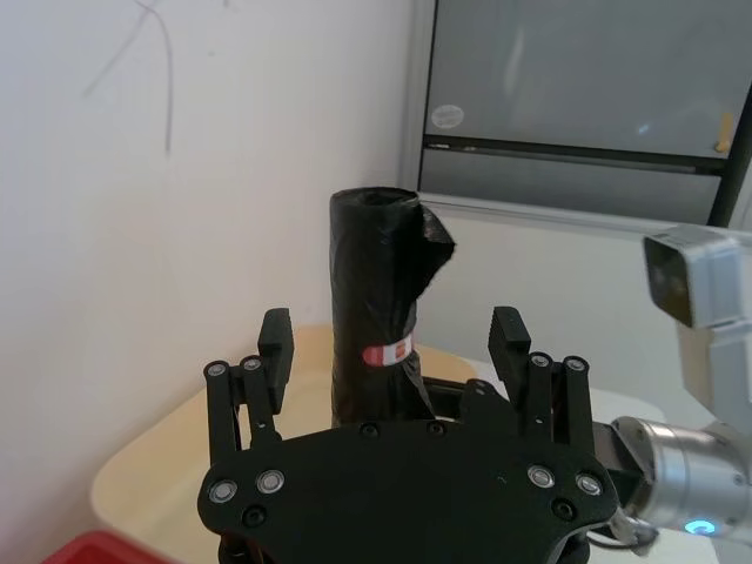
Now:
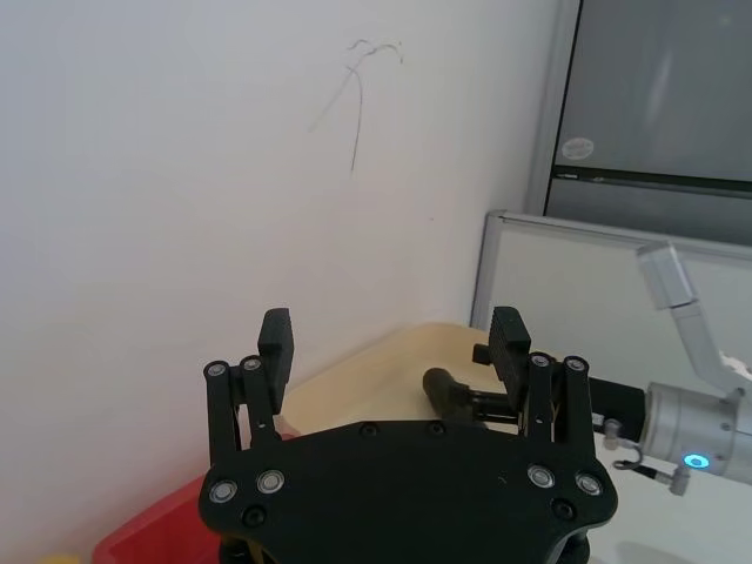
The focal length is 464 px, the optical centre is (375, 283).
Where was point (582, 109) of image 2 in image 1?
[449, 75]
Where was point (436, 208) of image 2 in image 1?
[295, 189]
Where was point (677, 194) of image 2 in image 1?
[543, 163]
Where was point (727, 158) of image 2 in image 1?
[586, 126]
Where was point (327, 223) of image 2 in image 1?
[137, 221]
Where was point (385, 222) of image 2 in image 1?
[229, 212]
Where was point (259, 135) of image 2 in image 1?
out of view
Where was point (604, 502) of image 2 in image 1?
on the gripper
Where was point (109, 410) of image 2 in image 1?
out of view
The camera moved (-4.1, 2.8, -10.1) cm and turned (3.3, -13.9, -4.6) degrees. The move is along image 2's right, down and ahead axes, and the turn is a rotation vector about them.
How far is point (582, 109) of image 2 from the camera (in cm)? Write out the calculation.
Match in image 1: (449, 75)
Lens distortion: small
With the camera's turn undone = (449, 75) rotated by (-3.3, 13.9, 4.6) degrees = (585, 104)
Disparity in y = 104 - 109 = -5 px, too small to triangulate
Depth ~ 103.5 cm
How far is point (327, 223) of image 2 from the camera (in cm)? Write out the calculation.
Match in image 1: (137, 221)
Lens distortion: small
With the camera's turn undone = (137, 221) rotated by (-3.3, 13.9, 4.6) degrees = (271, 239)
Disparity in x = 271 - 327 = -56 px
Pixels from centre = 271 - 375 = -104 px
Depth = (focal length * move right - pixels from centre * move ahead) / disparity = (464 * (-4.1) - (-104) * (-10.1)) / (-56) = (-1902.4 - 1050.4) / (-56) = -2952.8 / (-56) = 52.7 cm
